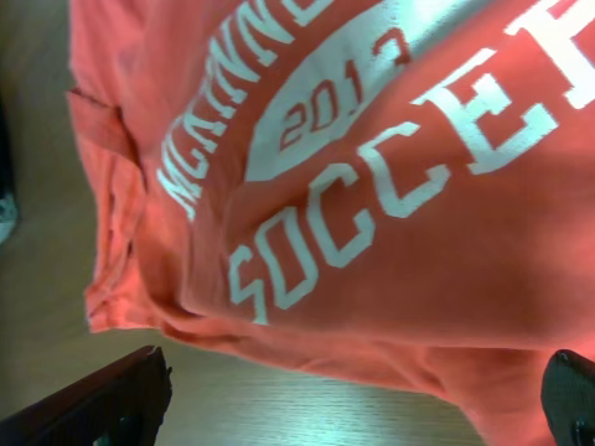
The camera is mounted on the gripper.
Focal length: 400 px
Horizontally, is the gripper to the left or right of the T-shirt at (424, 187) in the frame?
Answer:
Left
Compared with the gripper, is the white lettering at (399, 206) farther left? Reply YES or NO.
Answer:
NO
